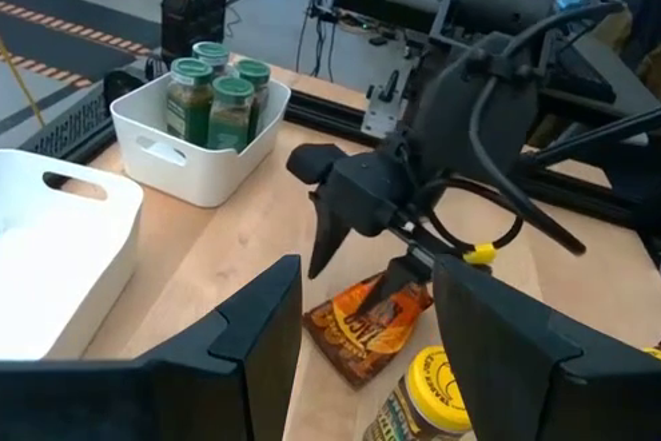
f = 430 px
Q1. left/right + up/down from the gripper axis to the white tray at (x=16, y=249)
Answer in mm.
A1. 283 millimetres left, 109 millimetres down.

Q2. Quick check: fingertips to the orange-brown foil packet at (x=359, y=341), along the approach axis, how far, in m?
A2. 0.207 metres.

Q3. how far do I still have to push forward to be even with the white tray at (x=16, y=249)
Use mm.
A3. 242 millimetres.

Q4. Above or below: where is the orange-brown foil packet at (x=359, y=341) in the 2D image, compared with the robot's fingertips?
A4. Below.

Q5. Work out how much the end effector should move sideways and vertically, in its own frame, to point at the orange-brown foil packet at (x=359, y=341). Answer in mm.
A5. 17 millimetres right, 177 millimetres down.

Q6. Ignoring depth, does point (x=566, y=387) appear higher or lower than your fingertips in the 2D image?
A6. Lower.

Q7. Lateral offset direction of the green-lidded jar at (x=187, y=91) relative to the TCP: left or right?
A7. Left.

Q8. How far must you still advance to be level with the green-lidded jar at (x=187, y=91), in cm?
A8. 39.3 centimetres.

